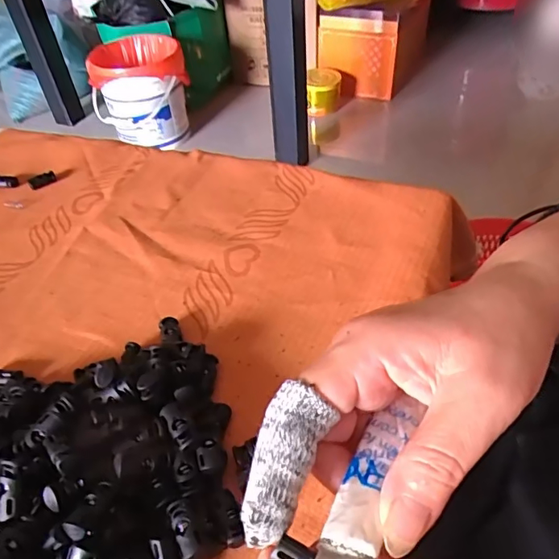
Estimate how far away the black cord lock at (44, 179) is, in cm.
48.3
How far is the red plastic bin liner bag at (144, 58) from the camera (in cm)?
139.9
